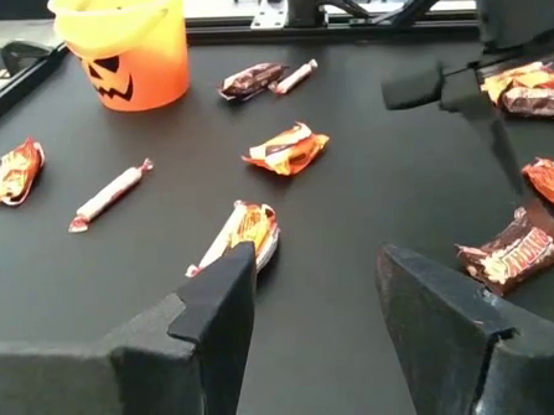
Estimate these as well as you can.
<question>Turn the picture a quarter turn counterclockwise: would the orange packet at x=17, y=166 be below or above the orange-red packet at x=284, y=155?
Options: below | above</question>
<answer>below</answer>
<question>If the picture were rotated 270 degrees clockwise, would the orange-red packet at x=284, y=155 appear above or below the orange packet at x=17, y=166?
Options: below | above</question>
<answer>above</answer>
